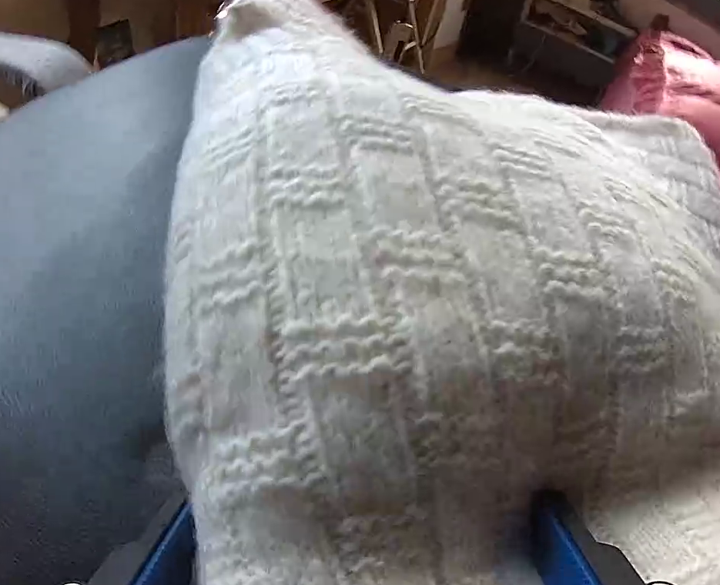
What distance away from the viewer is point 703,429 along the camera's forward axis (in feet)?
0.379

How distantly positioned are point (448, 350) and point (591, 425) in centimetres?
4.8

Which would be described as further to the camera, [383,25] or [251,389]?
[383,25]

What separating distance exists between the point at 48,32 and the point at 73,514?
3.992 feet

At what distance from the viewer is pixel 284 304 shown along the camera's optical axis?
0.309ft

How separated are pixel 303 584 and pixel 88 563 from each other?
83mm

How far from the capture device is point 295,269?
0.318ft

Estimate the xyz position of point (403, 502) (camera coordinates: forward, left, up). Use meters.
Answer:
(0.090, -0.009, -0.043)

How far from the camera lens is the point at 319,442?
8.6 centimetres

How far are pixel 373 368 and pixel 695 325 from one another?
105 mm

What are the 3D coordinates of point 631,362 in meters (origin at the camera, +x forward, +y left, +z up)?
(0.110, -0.072, -0.016)

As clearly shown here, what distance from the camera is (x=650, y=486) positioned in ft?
0.365

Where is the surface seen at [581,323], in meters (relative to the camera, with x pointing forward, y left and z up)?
(0.107, -0.054, -0.006)

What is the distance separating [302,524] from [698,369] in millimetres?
122

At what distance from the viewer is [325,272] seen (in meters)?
0.097

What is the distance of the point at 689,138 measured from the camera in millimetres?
184

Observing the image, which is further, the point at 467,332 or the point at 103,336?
the point at 103,336

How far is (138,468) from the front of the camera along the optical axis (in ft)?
0.446

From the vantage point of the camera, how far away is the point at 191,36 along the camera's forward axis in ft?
2.593

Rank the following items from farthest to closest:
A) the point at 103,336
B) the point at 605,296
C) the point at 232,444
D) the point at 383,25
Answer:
the point at 383,25
the point at 103,336
the point at 605,296
the point at 232,444

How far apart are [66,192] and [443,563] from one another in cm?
25.3

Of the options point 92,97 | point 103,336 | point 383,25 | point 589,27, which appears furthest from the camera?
point 589,27
